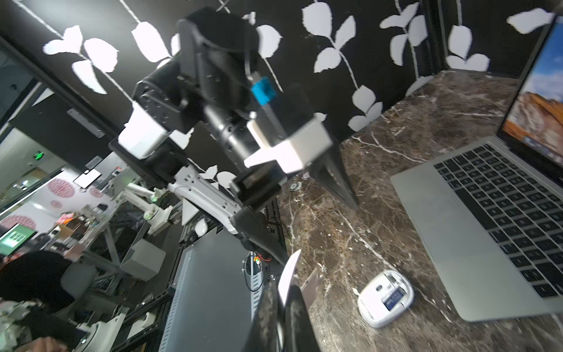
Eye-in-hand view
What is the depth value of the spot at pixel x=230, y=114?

0.206 m

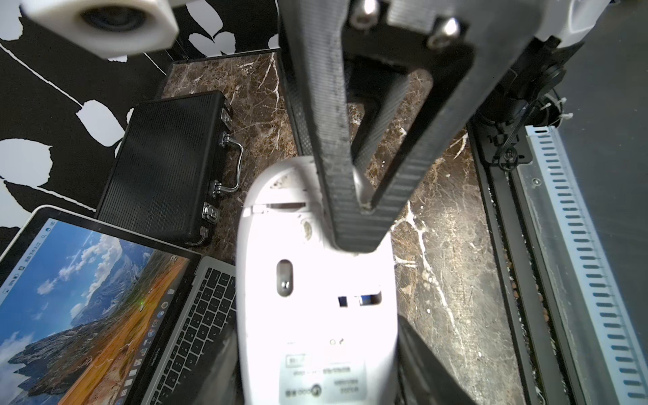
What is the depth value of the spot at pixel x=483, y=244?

0.341 m

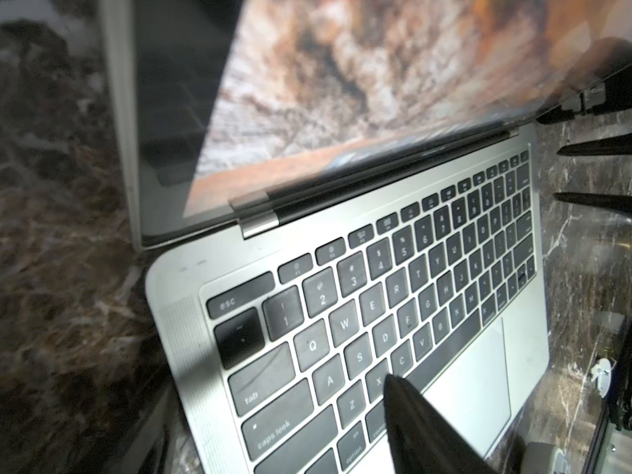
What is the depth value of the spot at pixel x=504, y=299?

0.238 m

